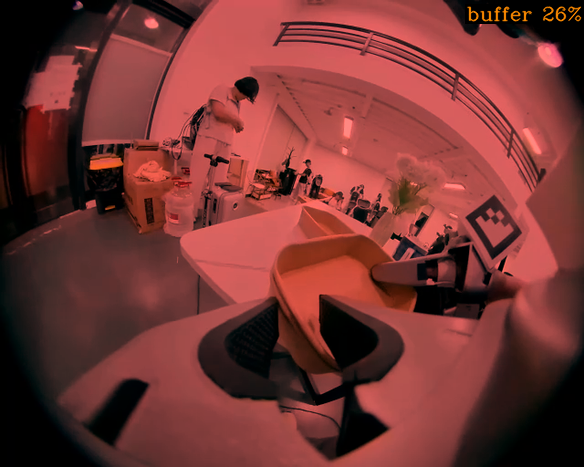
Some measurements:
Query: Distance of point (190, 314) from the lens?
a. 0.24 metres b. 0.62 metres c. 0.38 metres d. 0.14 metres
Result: b.
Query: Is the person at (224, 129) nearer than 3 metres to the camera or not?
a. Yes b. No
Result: a.
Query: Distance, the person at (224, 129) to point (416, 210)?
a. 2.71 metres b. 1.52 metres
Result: b.
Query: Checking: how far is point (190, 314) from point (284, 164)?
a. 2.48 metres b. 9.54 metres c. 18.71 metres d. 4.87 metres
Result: d.
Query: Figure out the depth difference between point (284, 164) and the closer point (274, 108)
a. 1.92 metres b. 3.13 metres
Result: a.
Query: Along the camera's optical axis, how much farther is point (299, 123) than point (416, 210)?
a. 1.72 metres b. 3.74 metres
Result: b.
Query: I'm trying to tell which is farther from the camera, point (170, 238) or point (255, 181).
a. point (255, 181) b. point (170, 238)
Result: a.
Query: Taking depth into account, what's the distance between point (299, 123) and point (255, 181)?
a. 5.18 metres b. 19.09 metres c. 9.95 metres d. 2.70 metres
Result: d.
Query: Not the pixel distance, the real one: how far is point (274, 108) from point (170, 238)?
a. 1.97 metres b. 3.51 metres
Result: b.
